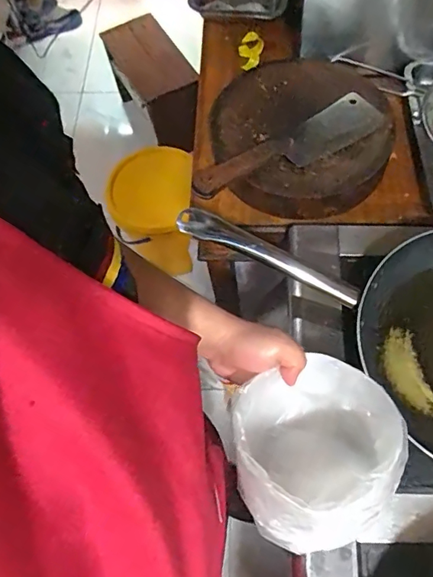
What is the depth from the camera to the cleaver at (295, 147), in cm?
68.9
